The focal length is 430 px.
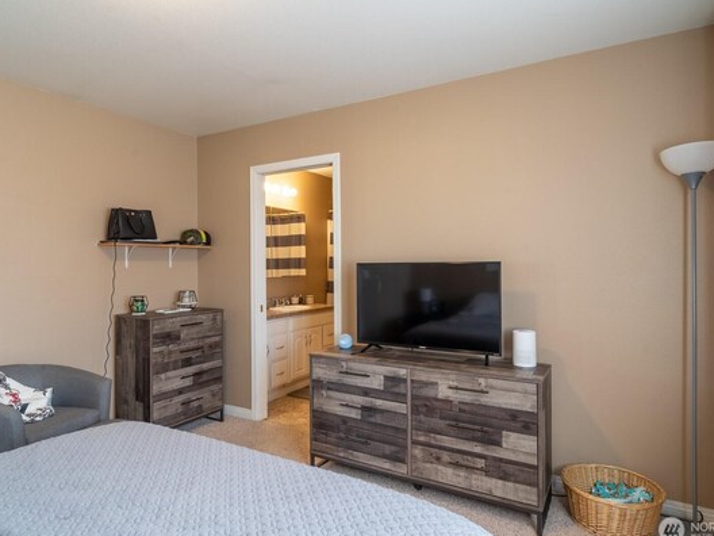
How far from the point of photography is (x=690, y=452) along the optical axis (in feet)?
7.71

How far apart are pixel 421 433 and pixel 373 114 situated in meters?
2.27

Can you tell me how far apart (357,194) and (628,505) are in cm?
248

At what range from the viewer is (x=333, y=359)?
2.89 metres

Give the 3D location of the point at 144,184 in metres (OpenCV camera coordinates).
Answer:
(-1.87, -0.73, 3.73)

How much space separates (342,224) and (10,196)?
7.55ft

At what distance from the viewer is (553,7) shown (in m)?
2.11

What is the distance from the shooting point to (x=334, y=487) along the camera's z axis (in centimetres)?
139

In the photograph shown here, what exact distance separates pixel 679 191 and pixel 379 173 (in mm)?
1837

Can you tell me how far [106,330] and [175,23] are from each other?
2448 millimetres

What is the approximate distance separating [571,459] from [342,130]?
9.01 ft

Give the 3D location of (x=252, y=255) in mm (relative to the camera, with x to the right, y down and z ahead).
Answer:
(-943, -117, 3853)

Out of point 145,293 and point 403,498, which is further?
point 145,293

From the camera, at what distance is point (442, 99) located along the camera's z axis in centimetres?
301

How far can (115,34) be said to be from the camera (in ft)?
7.51

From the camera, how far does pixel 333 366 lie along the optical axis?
2887 mm

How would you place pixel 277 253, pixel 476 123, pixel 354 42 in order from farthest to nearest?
pixel 277 253 → pixel 476 123 → pixel 354 42

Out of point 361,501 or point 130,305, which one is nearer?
point 361,501

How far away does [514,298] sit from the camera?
9.11 feet

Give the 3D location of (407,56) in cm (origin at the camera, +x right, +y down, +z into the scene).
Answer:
(31, -129, 260)

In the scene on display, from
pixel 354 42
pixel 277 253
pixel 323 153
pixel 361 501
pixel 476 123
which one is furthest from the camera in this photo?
pixel 277 253

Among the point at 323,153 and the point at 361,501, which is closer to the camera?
the point at 361,501

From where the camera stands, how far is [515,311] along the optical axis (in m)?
2.77
